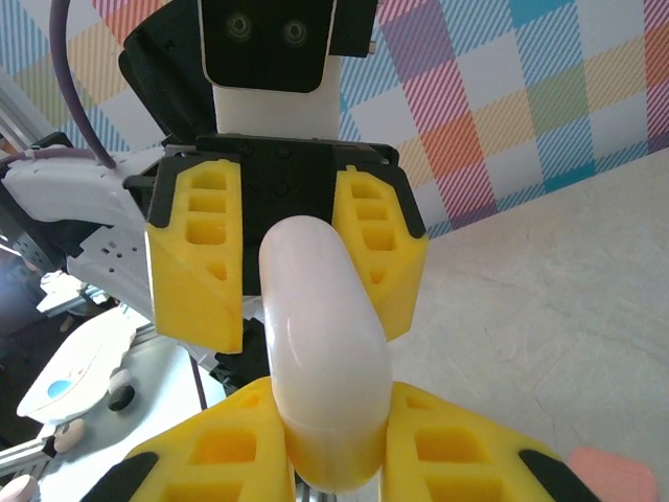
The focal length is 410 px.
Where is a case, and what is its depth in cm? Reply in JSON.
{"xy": [319, 345], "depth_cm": 6.6}
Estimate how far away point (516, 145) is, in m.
0.683
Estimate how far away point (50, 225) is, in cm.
37.9
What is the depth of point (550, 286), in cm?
52.2
